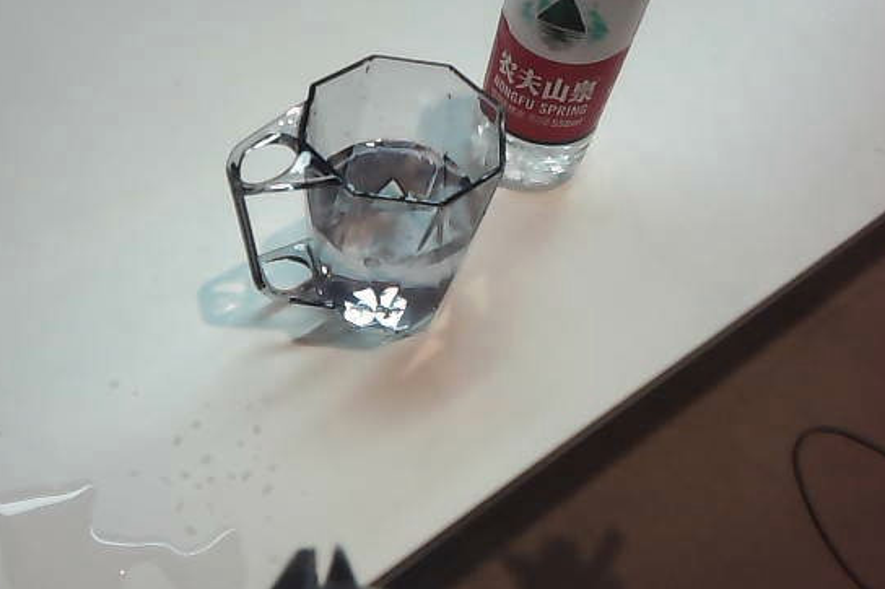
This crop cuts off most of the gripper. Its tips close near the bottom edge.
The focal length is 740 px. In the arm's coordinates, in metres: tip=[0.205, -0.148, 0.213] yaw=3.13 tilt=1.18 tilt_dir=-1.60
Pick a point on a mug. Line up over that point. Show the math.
Mug: at (389, 200)
Spot straight below the gripper: below the image
Offset right in the image ≈ 0.011 m
Offset up in the image ≈ 0.159 m
Image right, in the arm's axes = (cos(yaw), sin(yaw)) = (cos(3.13), sin(3.13)) = (-1.000, 0.012)
Image up, in the arm's axes = (-sin(yaw), cos(yaw)) = (-0.012, -1.000)
Move = offset right × image right + offset up × image up = 0.011 × (-1.000, 0.012) + 0.159 × (-0.012, -1.000) = (-0.013, -0.159) m
New position = tip + move = (0.205, -0.148) + (-0.013, -0.159) = (0.192, -0.307) m
Distance to move = √((-0.013)² + (-0.159)²) = 0.160 m
Lined up before moving (within 0.02 m)? 0.160 ≥ 0.02, so no
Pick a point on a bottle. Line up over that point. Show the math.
Bottle: at (570, 44)
Spot straight below the gripper: below the image
Offset right in the image ≈ 0.091 m
Offset up in the image ≈ 0.267 m
Image right, in the arm's axes = (cos(yaw), sin(yaw)) = (cos(3.13), sin(3.13)) = (-1.000, 0.012)
Image up, in the arm's axes = (-sin(yaw), cos(yaw)) = (-0.012, -1.000)
Move = offset right × image right + offset up × image up = 0.091 × (-1.000, 0.012) + 0.267 × (-0.012, -1.000) = (-0.094, -0.266) m
New position = tip + move = (0.205, -0.148) + (-0.094, -0.266) = (0.111, -0.414) m
Distance to move = √((-0.094)² + (-0.266)²) = 0.282 m
Lined up before moving (within 0.02 m)? 0.282 ≥ 0.02, so no
